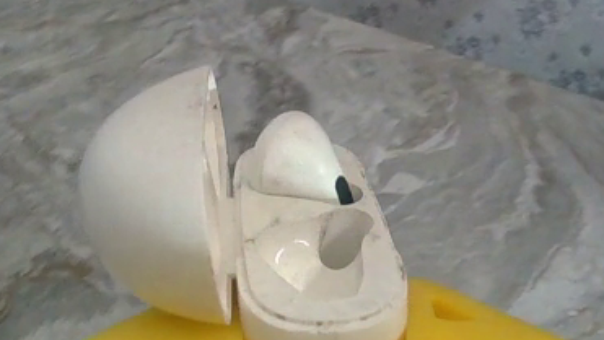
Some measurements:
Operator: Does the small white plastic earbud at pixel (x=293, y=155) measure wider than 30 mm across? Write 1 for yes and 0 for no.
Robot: 0
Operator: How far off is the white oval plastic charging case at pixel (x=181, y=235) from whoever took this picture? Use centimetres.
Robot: I'd estimate 6.5 cm.
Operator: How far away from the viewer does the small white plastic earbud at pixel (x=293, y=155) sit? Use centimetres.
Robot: About 9.0 cm from the camera.
